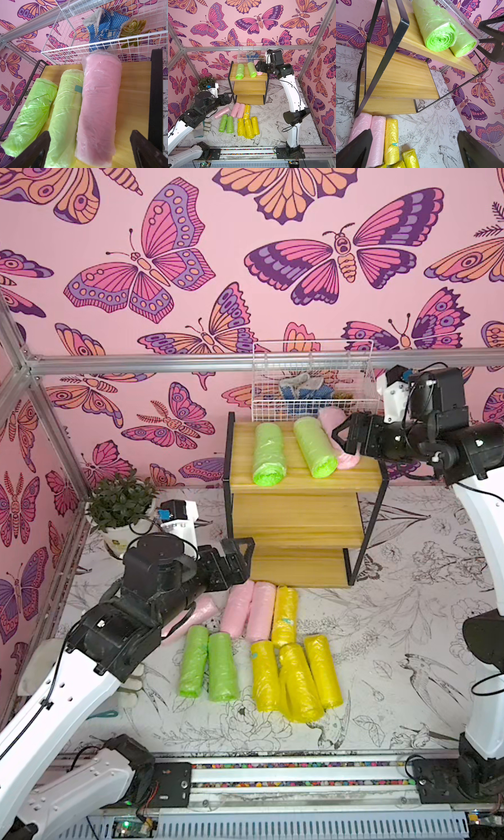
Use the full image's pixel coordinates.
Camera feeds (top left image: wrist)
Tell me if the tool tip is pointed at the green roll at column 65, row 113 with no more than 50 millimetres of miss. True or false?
true
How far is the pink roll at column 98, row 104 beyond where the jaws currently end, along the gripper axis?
about 31 millimetres
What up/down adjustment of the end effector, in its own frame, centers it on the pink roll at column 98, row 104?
up by 12 millimetres
